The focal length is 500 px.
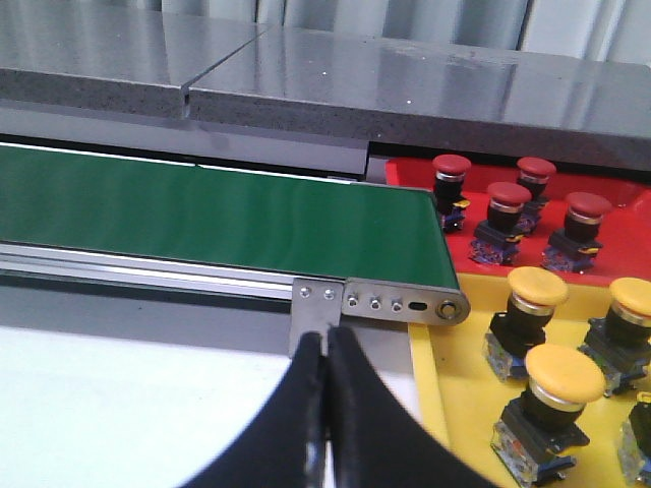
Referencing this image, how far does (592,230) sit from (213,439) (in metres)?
0.35

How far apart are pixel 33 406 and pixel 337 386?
0.29 m

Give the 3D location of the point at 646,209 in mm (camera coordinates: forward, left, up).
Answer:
(595, -381, 26)

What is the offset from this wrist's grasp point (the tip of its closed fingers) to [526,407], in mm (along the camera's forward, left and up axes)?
(155, -107, -62)

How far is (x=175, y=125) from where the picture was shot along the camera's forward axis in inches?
24.55

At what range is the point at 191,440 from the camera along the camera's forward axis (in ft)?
0.95

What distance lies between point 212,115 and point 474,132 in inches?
12.24

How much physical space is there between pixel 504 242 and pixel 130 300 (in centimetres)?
32.2

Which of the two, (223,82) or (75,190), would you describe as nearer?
(75,190)

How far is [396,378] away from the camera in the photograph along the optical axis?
34.7cm

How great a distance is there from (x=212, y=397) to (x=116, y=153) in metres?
0.44

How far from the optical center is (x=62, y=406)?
0.996 feet

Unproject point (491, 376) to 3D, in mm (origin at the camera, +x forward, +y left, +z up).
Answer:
(353, -119, -101)

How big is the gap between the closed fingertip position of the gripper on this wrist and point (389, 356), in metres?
0.26

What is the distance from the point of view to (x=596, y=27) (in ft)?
3.66

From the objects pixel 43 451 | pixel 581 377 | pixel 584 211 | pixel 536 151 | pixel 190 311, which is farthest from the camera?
pixel 536 151

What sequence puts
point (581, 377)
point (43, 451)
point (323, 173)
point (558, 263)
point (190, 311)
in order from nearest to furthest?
point (581, 377) < point (43, 451) < point (190, 311) < point (558, 263) < point (323, 173)

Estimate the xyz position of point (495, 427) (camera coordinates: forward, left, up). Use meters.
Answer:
(0.294, -0.101, -0.114)

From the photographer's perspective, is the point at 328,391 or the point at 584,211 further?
the point at 584,211

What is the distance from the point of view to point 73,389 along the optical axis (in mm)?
315

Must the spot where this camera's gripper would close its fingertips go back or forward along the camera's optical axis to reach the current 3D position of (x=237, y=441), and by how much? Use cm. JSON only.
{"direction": "back", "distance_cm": 4.5}

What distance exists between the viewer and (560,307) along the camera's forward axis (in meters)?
0.41

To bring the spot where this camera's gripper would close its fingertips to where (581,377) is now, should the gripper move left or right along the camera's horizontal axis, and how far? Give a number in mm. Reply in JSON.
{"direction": "right", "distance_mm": 126}

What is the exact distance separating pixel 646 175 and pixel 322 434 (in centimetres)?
66.9

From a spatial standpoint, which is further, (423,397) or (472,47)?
(472,47)

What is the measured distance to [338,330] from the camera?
0.12 metres

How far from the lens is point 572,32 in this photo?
3.711 feet
